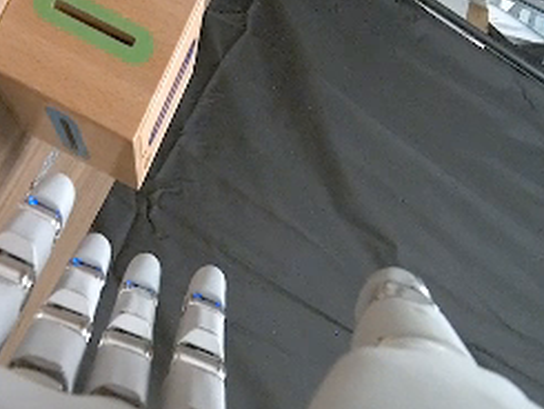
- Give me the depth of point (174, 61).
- Approximately 26.5 cm.
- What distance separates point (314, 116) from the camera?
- Approximately 91.0 cm.
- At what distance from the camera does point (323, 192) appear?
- Approximately 85.9 cm.
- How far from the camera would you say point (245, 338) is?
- Approximately 68.3 cm.
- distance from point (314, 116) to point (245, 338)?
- Approximately 39.4 cm.
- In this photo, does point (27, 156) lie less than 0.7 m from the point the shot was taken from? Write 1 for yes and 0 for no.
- 1
